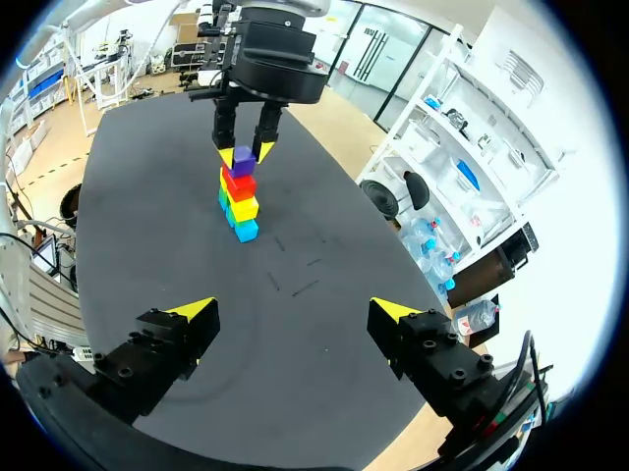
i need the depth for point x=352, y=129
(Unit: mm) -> 2581mm
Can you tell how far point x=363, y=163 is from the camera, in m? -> 2.131m
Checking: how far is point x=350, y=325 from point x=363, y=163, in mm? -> 2098mm
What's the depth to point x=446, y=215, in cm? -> 143.1cm
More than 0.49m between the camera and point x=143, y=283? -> No
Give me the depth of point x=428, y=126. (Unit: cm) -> 143.0cm
